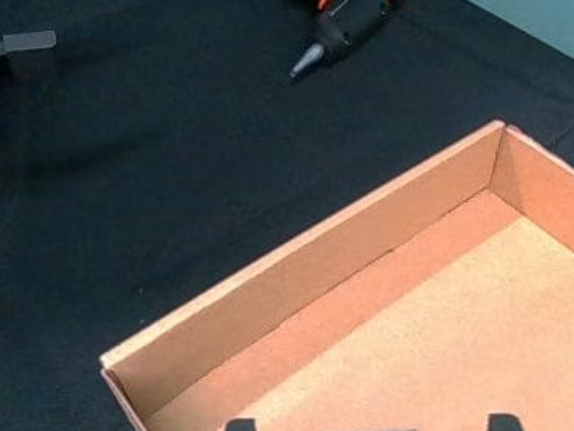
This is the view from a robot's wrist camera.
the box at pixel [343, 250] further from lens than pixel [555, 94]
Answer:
no
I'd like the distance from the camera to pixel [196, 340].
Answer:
23.0cm
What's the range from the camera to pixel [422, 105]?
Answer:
35.7cm
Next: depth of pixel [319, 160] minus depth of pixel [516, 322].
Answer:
7.2cm
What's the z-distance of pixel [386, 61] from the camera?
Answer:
38.5cm
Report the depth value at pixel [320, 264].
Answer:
25.4cm
